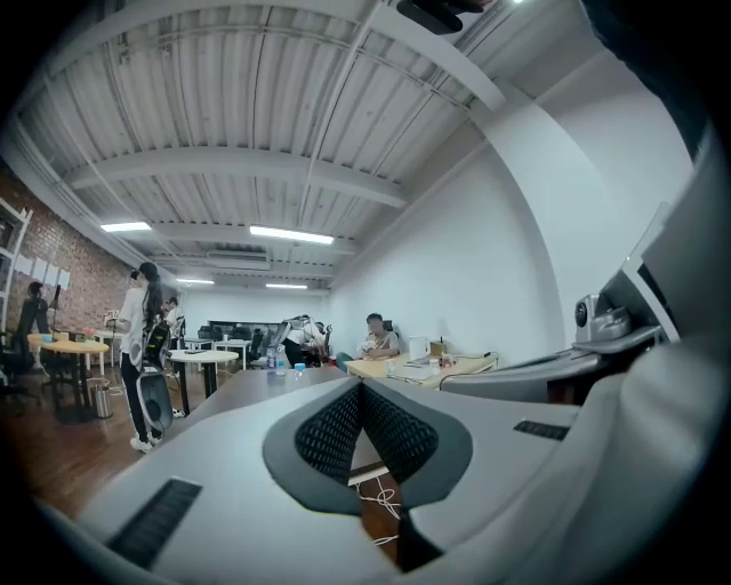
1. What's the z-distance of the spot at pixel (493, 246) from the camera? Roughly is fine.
Around 4 ft.
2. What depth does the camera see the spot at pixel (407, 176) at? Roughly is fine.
About 7 ft from the camera.
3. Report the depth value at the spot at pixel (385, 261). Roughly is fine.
10 ft.
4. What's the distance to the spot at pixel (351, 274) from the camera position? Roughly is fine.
Around 15 ft.
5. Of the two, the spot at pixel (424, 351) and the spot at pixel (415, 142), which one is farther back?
It would be the spot at pixel (415, 142).
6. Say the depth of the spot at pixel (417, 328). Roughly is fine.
I'd say 7 ft.
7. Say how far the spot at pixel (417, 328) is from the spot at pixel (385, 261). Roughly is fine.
Just about 4 ft.
